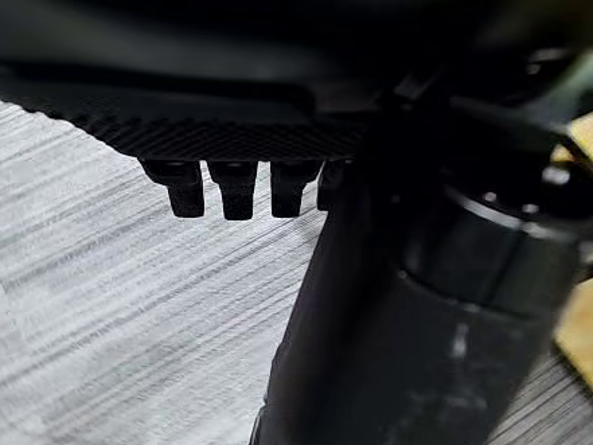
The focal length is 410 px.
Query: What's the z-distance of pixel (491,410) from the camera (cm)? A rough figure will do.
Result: ~6 centimeters
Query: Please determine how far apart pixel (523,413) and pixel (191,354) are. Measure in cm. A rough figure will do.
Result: ~48 centimeters
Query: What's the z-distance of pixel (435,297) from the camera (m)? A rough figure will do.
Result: ~0.05 meters
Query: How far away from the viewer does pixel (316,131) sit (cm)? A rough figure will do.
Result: ~7 centimeters
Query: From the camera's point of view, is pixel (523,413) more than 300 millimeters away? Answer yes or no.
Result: yes
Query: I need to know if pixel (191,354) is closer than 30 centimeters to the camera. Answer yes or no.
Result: no
